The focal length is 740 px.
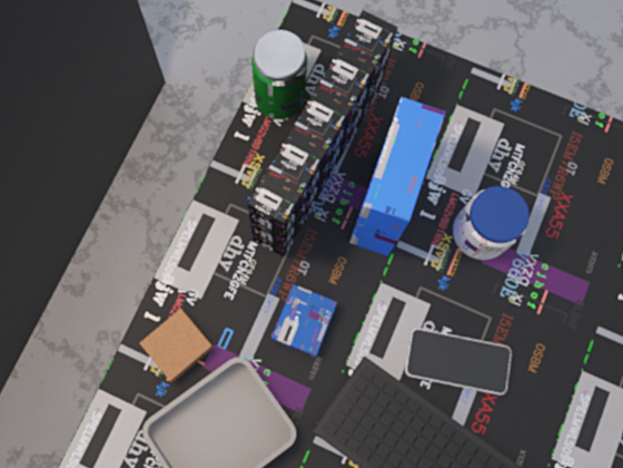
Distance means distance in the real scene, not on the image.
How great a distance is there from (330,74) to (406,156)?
0.487ft

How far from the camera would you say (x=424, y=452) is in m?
1.03

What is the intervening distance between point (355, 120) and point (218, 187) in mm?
232

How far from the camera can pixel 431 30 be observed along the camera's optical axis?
1934mm

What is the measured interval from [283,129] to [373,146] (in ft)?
0.47

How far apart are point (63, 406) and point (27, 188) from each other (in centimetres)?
55.9

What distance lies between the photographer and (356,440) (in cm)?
102.9

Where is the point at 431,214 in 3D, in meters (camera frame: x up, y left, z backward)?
(0.029, -0.181, -1.130)

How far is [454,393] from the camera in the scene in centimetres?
106.4

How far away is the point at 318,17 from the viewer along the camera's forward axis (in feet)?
3.96

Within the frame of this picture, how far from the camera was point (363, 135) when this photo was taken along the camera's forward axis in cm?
115.8

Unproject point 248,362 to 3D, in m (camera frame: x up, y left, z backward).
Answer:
(-0.181, 0.088, -1.033)

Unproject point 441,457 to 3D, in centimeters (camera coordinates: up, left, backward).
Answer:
(-30.7, -17.8, -102.5)

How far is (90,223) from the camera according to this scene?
1769 mm

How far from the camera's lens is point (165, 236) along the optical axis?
1.77 metres

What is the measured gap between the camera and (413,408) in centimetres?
104.0

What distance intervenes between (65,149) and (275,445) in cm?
77.6
